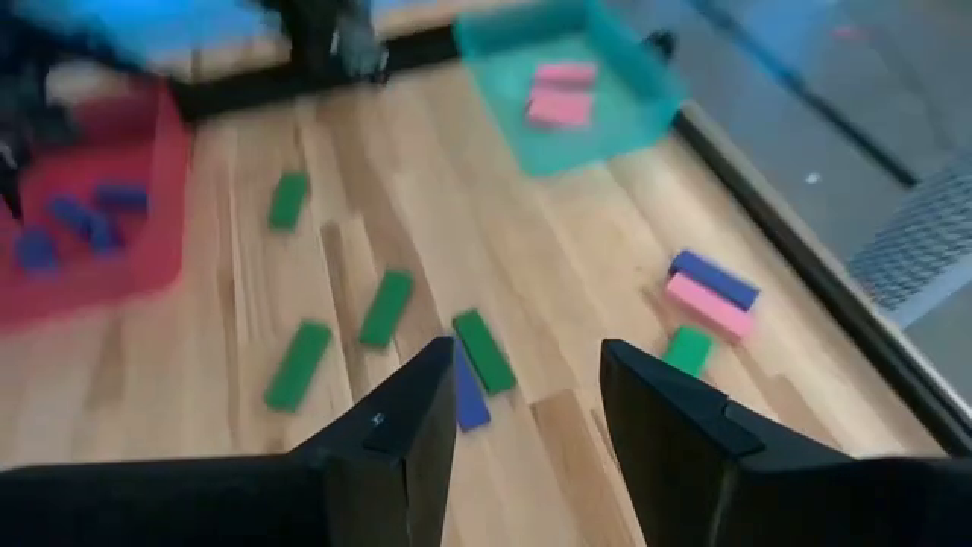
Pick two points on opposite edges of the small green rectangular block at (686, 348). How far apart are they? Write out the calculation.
Actual span ≈ 2.9 cm
Edge pixels: (672, 341), (706, 358)
Apparent span = √((706 − 672)² + (358 − 341)²) = 38 px
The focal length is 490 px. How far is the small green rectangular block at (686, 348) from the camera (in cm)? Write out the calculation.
Distance = focal length × actual span / apparent span = 490 × 2.9 / 38 = 37.4 cm
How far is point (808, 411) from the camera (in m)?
0.381
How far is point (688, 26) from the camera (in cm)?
226.4
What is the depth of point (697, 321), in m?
0.426
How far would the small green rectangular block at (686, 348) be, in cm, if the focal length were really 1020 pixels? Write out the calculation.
Distance = focal length × actual span / apparent span = 1020 × 2.9 / 38 = 77.8 cm
